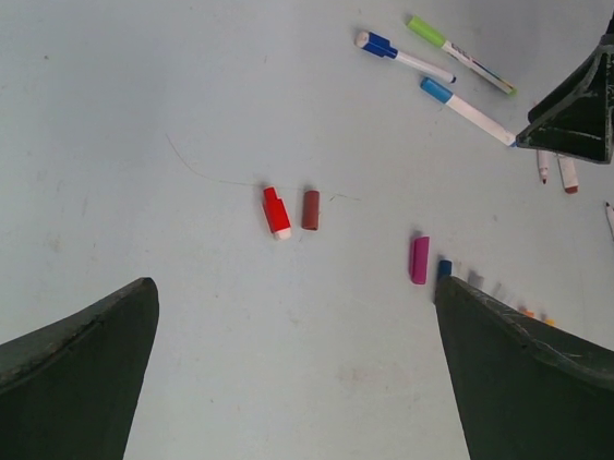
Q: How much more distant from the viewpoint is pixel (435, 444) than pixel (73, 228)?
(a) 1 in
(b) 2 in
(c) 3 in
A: (c)
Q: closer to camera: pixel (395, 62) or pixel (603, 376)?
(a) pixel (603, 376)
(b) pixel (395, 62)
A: (a)
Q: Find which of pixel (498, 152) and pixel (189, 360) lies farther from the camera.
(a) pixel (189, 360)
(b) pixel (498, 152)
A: (b)
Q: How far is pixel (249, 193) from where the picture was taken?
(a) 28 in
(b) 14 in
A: (b)
